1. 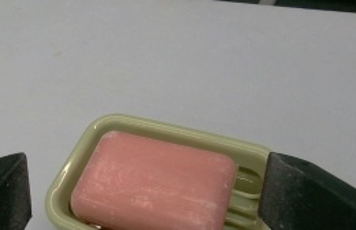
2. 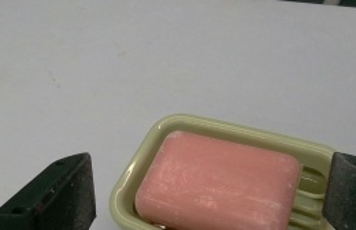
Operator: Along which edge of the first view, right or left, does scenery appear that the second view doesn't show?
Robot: Right
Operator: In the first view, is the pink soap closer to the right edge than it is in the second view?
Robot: No
